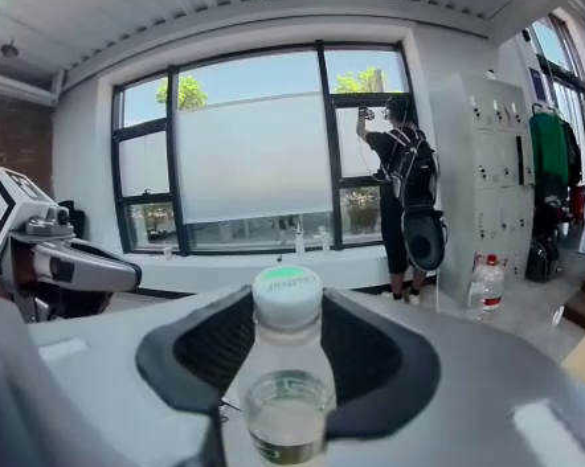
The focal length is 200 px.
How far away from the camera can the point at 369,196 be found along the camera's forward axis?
1.771 metres

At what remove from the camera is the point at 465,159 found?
3.516ft

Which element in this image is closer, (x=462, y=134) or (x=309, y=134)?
(x=462, y=134)

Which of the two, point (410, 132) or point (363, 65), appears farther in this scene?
point (363, 65)

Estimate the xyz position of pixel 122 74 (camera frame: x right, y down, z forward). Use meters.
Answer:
(-1.915, -1.640, 1.351)

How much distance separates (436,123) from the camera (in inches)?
49.87

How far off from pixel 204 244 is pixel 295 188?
3.643 ft

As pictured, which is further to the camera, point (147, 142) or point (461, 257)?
point (147, 142)

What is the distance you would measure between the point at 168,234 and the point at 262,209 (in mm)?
1118

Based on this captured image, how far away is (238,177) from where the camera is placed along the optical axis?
1.807m

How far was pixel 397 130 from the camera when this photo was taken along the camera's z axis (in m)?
1.173

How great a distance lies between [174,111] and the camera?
1.618 metres

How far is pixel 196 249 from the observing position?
1.997m

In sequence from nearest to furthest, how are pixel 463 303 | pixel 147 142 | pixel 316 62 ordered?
pixel 463 303 → pixel 316 62 → pixel 147 142

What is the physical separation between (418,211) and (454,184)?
41.8 centimetres

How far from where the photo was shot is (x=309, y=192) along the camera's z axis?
1807 millimetres

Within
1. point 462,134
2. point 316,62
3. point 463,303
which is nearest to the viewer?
point 462,134

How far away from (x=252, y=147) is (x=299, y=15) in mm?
1293

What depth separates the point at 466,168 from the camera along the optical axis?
42.55 inches

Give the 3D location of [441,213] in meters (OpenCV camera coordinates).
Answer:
(1.012, -0.096, 1.191)

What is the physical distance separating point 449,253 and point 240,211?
186.9 centimetres

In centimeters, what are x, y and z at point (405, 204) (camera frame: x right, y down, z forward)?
(73.6, -16.7, 120.0)

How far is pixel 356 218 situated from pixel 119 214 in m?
2.624
